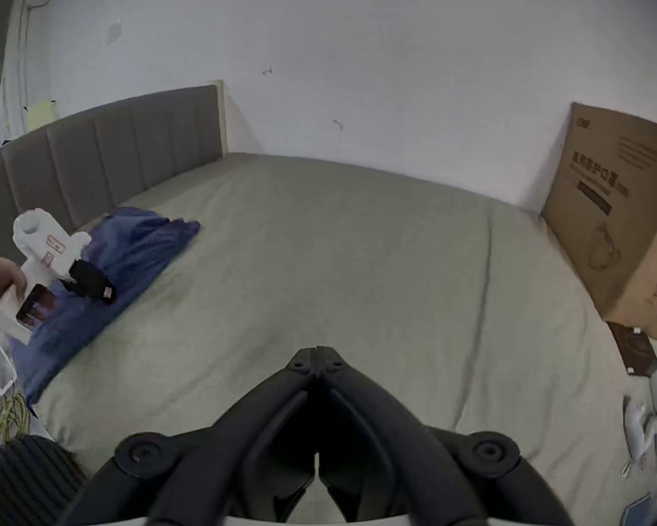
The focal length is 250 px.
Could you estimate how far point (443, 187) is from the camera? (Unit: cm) 86.1 centimetres
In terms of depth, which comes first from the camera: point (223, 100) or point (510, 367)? Point (510, 367)
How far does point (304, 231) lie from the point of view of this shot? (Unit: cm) 54.8 centimetres
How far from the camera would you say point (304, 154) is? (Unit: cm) 103.5 centimetres
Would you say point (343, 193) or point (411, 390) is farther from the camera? Point (343, 193)
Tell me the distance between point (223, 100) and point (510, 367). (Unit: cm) 140.5 centimetres
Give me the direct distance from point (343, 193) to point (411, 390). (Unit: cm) 58.7 centimetres
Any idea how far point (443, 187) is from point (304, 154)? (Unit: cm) 60.7 centimetres
